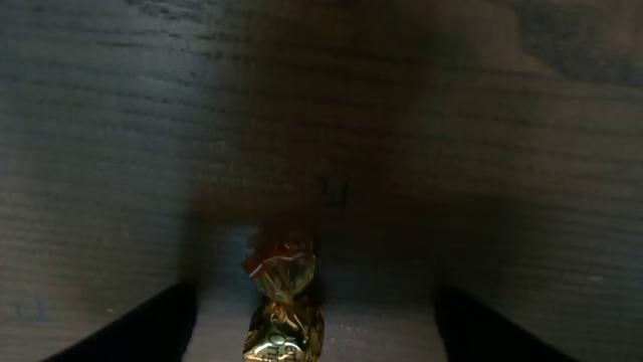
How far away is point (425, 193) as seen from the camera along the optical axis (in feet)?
0.276

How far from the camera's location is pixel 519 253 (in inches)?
3.65

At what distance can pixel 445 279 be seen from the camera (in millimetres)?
95

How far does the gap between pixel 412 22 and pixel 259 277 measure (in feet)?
0.223

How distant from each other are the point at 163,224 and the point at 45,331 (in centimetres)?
5.6

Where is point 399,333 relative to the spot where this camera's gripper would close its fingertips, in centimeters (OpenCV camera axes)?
(2.5, 1.7, 0.4)

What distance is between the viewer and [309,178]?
0.267 feet

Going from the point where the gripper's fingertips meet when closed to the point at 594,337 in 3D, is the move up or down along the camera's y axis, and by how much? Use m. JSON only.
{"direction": "down", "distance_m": 0.020}

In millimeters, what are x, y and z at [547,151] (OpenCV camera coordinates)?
(56, -8, 81)

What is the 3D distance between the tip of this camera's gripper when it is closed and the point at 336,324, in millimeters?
14

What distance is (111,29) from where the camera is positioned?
0.067 meters

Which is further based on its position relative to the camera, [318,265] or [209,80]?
[318,265]

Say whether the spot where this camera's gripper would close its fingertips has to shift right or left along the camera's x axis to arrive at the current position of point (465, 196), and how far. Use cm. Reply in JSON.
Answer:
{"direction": "right", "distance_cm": 3.7}

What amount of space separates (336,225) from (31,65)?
0.077 meters

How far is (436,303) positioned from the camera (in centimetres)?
9.9

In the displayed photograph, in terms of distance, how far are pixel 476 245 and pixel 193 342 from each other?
0.090 m

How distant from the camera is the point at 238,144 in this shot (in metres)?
0.077

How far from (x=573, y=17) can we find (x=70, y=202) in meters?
0.124

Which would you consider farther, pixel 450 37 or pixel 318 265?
pixel 318 265

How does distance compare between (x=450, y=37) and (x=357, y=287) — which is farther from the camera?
(x=357, y=287)

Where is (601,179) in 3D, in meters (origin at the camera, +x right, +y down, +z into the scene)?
(0.072, -0.001, 0.084)

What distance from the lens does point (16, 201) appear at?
0.269 ft

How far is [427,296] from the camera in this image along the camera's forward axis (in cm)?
9.8

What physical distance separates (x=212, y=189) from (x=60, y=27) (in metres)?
0.045

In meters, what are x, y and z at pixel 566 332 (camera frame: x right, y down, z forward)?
(0.080, 0.048, 0.106)
